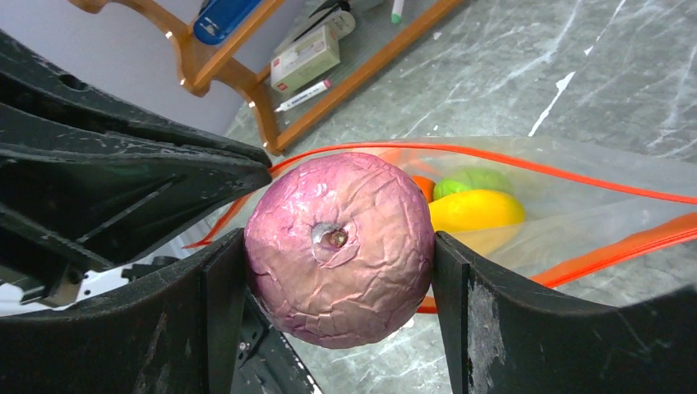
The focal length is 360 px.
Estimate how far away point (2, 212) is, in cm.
12.0
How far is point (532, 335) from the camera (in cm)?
6.1
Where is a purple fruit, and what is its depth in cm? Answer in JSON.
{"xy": [339, 235], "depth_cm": 12.2}
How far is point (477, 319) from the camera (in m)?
0.089
